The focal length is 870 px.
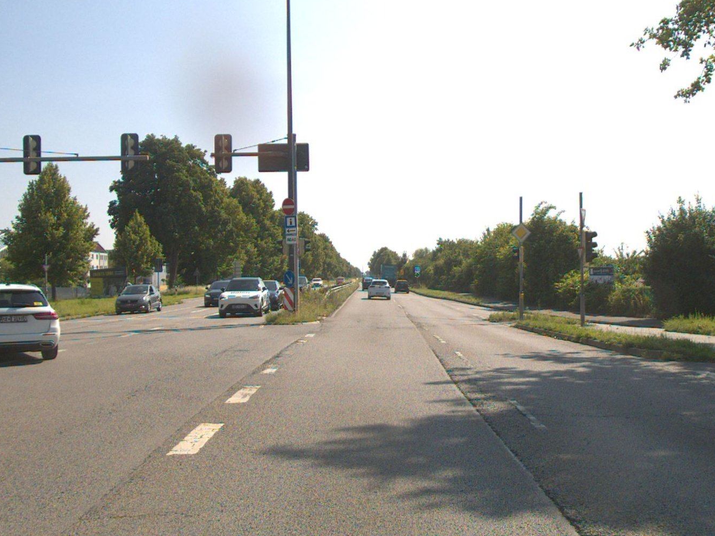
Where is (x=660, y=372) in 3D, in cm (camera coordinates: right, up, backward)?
(478, -157, -1354)

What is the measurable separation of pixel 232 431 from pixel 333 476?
7.15ft

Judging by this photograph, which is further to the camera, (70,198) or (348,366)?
(70,198)

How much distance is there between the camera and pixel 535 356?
16293 millimetres

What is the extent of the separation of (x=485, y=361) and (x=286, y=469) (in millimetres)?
8872

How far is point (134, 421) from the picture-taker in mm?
9302

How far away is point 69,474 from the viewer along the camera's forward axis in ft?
22.4

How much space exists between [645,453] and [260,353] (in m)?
10.7

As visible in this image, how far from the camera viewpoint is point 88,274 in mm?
79038

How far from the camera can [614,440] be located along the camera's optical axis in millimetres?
8098

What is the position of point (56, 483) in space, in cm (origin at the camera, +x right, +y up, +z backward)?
(-226, -155, -658)

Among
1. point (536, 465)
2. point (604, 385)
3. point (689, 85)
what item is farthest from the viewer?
point (689, 85)

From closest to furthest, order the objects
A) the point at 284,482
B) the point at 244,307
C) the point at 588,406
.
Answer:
the point at 284,482 → the point at 588,406 → the point at 244,307

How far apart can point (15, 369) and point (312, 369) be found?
211 inches

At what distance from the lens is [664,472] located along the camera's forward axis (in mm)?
6734

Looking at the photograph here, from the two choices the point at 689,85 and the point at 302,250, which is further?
the point at 302,250

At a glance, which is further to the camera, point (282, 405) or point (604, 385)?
point (604, 385)

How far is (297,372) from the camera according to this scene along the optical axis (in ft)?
45.1

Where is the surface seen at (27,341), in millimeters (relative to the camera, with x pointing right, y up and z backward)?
(-5979, -1277, -15918)

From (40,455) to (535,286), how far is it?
53.2m

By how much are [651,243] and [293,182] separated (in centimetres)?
2104

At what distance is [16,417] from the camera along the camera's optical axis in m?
9.74

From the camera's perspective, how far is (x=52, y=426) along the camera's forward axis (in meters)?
9.00
